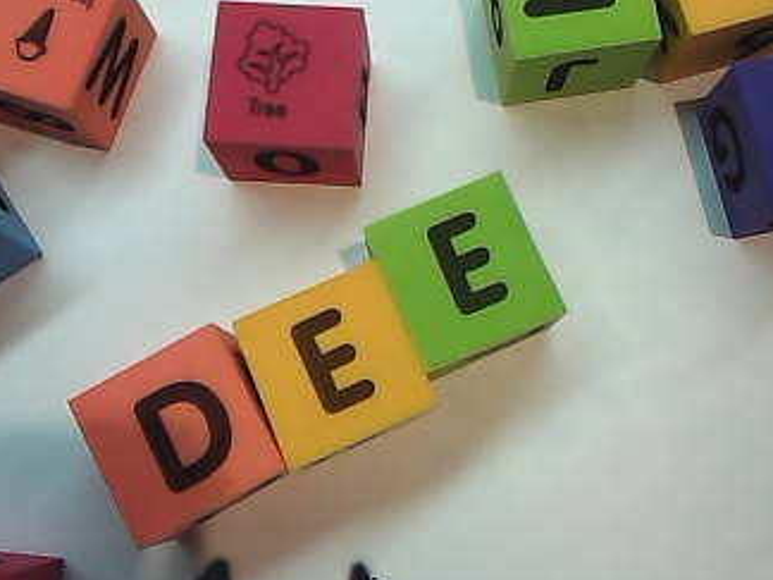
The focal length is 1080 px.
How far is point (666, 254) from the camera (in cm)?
39.5
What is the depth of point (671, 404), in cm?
38.1
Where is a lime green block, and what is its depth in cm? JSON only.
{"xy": [471, 278], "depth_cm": 34.3}
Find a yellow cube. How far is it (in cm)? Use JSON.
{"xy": [332, 359], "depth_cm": 33.8}
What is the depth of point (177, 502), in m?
0.327
